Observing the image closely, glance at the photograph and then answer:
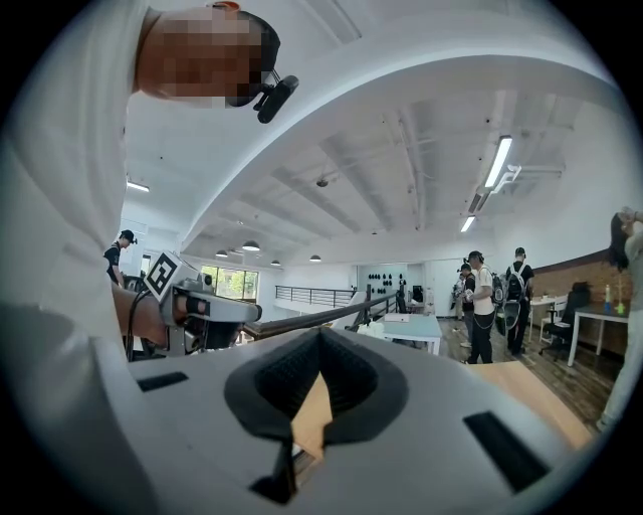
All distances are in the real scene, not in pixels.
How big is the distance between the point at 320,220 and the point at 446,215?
4.511 m

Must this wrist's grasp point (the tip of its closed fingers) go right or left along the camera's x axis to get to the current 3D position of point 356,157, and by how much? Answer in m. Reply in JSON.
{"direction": "right", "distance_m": 0.711}

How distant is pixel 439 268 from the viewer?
478.5cm

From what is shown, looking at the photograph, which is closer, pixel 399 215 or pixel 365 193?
pixel 365 193

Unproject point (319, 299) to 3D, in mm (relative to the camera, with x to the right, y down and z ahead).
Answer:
(-49, 2055, 6731)

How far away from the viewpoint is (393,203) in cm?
414.7

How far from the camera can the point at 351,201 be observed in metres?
4.498

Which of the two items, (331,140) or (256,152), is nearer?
(256,152)

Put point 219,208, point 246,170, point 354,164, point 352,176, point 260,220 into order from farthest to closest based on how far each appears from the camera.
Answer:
point 260,220, point 352,176, point 354,164, point 219,208, point 246,170

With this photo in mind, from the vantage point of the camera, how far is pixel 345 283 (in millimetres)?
6578

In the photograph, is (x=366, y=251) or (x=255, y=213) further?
(x=366, y=251)

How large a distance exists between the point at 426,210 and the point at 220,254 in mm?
7833

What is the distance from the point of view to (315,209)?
5.031m

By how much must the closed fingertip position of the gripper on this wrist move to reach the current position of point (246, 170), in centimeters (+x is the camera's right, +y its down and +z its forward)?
(-65.0, -79.2, 105.4)

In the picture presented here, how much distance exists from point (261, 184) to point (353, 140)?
8.267 ft

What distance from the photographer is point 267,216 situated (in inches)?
207.58

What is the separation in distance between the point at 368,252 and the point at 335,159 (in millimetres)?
4507

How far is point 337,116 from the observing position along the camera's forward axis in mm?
696

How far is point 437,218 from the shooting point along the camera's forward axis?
4.350 meters

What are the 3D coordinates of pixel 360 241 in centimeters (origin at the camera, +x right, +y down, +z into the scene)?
(176.0, -55.2, 667.4)

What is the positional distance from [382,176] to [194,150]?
13.546 feet

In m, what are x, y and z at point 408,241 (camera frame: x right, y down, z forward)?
(3.551, -0.498, 5.652)

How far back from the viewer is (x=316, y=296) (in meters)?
6.810

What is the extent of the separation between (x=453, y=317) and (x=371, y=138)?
595.4 centimetres

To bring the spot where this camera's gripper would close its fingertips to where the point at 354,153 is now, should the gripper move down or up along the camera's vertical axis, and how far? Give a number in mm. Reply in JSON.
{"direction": "up", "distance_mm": 2013}

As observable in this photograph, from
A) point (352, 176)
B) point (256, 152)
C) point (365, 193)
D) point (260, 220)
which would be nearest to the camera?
point (256, 152)

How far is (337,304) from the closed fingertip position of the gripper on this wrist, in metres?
6.772
